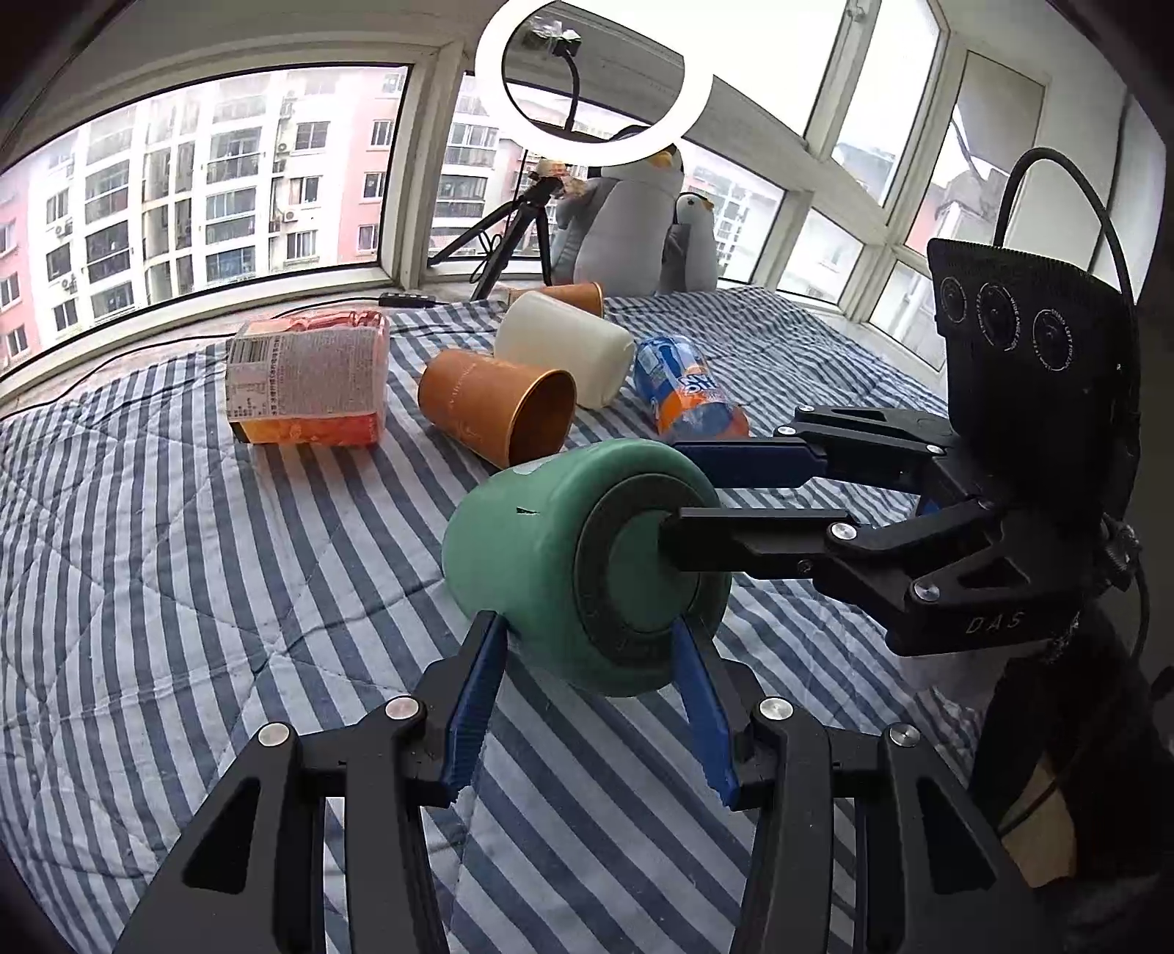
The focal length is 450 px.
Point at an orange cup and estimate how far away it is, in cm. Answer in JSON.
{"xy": [507, 412], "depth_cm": 23.5}
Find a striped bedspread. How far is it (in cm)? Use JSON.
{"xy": [299, 584], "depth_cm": 18.5}
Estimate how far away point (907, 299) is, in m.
1.32
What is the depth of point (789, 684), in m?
0.21
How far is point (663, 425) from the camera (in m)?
0.32
